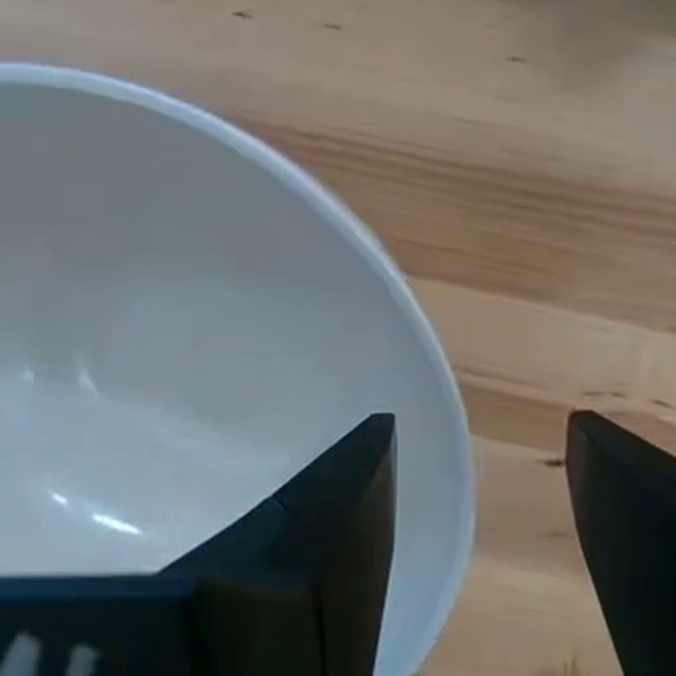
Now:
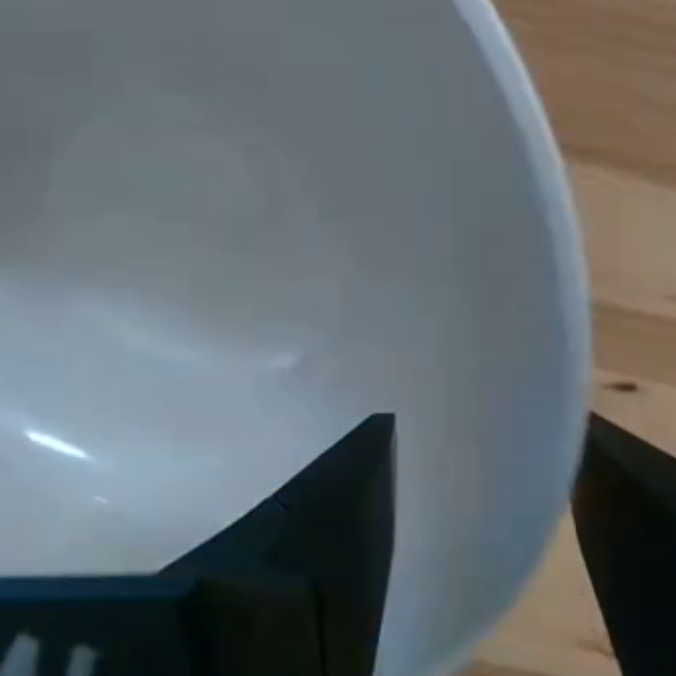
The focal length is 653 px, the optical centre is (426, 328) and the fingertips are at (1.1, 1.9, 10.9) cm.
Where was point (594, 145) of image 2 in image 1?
[509, 281]
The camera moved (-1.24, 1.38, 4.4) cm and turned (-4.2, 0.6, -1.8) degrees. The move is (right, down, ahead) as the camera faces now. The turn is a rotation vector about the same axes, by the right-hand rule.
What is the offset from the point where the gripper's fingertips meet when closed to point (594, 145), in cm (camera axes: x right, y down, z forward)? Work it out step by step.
In image 1: (509, 281)
Lens distortion: small
Without the rotation = (509, 281) rotated by (4.2, -0.6, 1.8) degrees = (505, 235)
Disparity in y = 235 - 145 = 90 px
Pixels from centre = 235 - 328 = -93 px
Depth = (focal length · move down - pixels from centre · move ahead) / disparity = (653 · 1.38 - (-93) · 4.4) / 90 = (901.14 - (-409.2)) / 90 = 1310.34 / 90 = 14.6 cm
Right of the camera = (x - centre x) · depth / focal length = (594 - 426) · 14.6 / 653 = 3.8 cm
Down from the camera = (y - centre y) · depth / focal length = (145 - 328) · 14.6 / 653 = -4.1 cm
From the fingertips = (right, down, depth) - fingertips = (3.8, -4.1, 14.6) - (1.1, 1.9, 10.9) = (2.7, -6.0, 3.7) cm
Between the fingers? no
